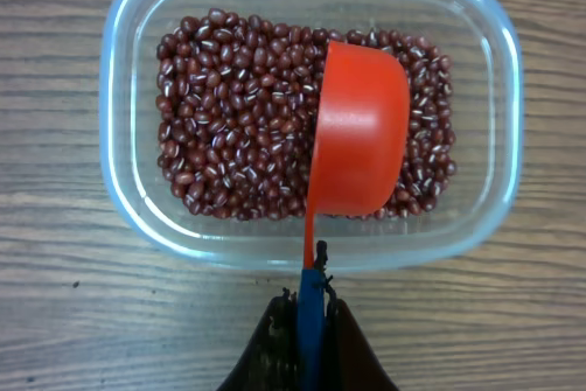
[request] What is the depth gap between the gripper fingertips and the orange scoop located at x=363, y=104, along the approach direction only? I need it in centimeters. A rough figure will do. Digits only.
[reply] 6
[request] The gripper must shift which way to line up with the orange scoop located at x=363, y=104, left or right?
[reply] right
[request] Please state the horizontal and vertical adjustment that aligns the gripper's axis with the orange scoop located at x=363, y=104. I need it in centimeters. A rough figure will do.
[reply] 1 right, 4 up
